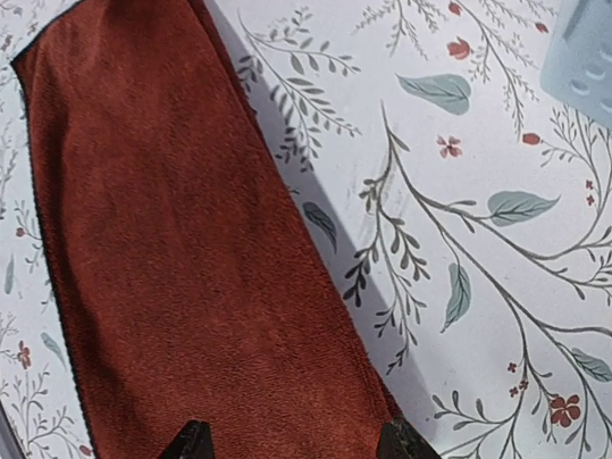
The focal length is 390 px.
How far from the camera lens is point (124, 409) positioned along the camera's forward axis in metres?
0.161

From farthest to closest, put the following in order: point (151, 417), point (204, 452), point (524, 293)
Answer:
point (151, 417), point (524, 293), point (204, 452)

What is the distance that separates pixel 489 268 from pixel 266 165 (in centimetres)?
10.2

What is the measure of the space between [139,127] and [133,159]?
1.7 cm

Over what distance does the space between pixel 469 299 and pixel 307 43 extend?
0.139 m

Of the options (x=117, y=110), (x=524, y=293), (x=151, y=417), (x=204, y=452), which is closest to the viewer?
(x=204, y=452)

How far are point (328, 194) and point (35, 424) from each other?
0.823 ft

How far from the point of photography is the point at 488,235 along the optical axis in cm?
14.6

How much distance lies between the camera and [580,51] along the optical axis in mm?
101

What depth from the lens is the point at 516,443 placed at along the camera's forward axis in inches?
5.17

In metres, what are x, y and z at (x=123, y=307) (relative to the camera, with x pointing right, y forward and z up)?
(-0.090, 0.175, -0.038)

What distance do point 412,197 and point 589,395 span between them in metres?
0.119

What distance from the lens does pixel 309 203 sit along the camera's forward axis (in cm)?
16.7

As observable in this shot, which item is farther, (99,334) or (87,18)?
(87,18)

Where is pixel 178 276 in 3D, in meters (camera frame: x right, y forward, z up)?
(-0.058, 0.168, -0.021)

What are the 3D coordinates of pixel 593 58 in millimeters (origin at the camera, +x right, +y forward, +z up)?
(99, 99, 59)

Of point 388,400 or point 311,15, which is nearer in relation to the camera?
point 388,400

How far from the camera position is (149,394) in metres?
0.166

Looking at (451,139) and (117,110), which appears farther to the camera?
(117,110)

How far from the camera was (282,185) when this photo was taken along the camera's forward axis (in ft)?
0.520

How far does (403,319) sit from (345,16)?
0.145 meters

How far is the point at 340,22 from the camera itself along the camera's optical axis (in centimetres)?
17.3

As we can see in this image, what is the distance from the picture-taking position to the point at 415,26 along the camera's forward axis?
0.536 ft
